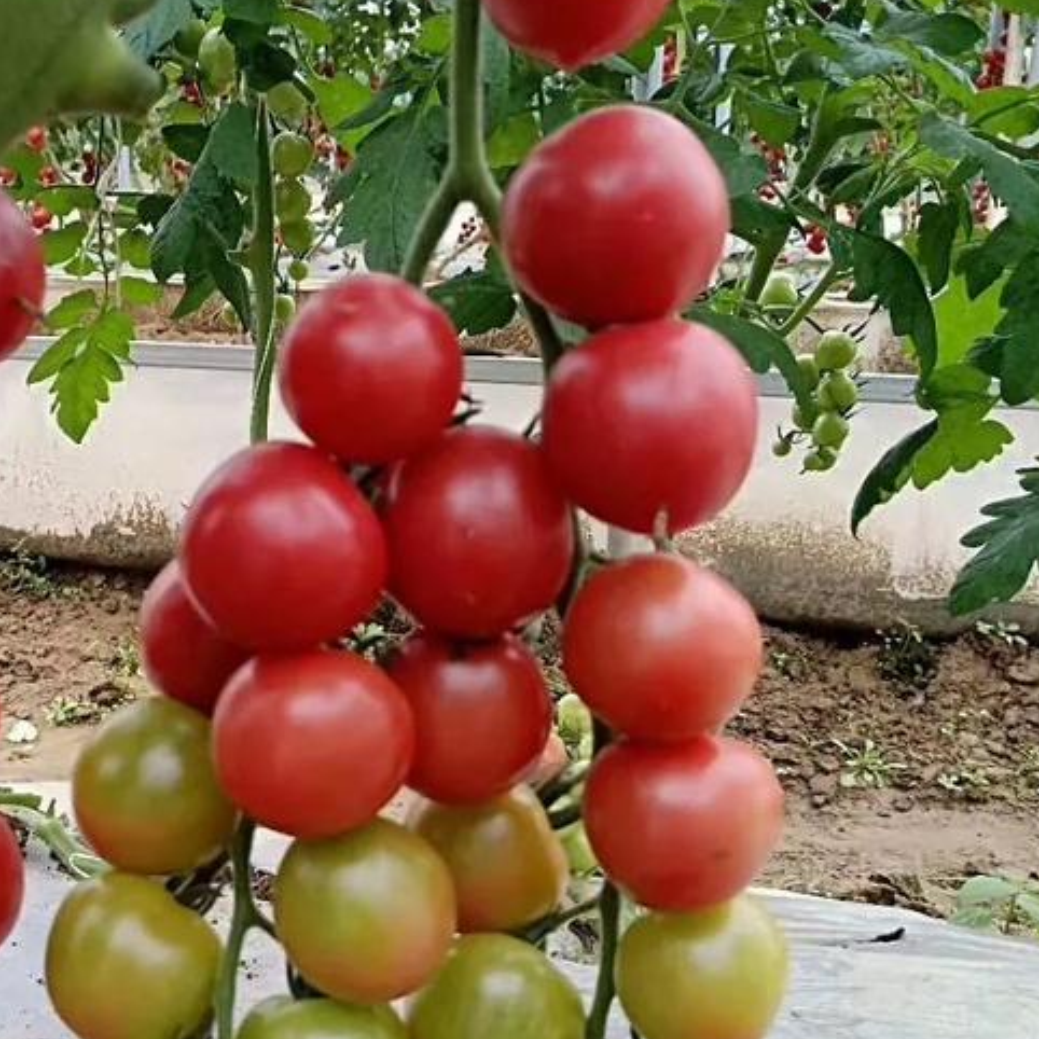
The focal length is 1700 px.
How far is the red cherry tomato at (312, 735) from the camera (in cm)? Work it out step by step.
Edge pixels: (211, 746), (413, 746)
Real size ≈ 4.3 cm
Apparent size = 413 - 211 = 202 px
Distance from the camera = focal length * real size / apparent size = 1700 * 4.3 / 202 = 36.2 cm
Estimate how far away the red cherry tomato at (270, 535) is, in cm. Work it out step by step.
Edge pixels: (280, 441), (279, 655)
Real size ≈ 4.5 cm
Apparent size = sqrt((280 - 279)^2 + (655 - 441)^2) = 214 px
Distance from the camera = focal length * real size / apparent size = 1700 * 4.5 / 214 = 35.7 cm
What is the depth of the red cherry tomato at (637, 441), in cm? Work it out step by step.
Edge pixels: (541, 428), (759, 428)
Real size ≈ 4.6 cm
Apparent size = 759 - 541 = 218 px
Distance from the camera = focal length * real size / apparent size = 1700 * 4.6 / 218 = 35.9 cm
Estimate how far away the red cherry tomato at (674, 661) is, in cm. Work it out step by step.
Edge pixels: (562, 648), (762, 648)
Real size ≈ 4.4 cm
Apparent size = 762 - 562 = 200 px
Distance from the camera = focal length * real size / apparent size = 1700 * 4.4 / 200 = 37.4 cm
